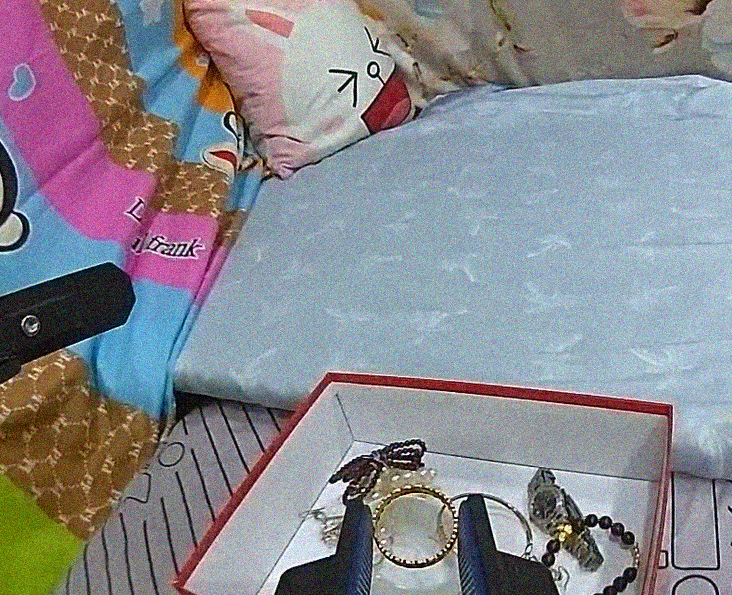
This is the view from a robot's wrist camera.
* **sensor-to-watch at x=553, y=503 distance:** 11.9 in.
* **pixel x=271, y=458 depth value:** 13.5 in.
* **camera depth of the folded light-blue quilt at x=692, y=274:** 16.8 in.
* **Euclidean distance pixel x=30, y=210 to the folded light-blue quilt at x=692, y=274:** 25.9 in.
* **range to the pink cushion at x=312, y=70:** 35.3 in.
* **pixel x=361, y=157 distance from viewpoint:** 35.1 in.
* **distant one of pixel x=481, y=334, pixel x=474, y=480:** Pixel x=481, y=334.
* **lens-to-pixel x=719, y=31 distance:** 30.1 in.
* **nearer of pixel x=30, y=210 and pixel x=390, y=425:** Pixel x=390, y=425.
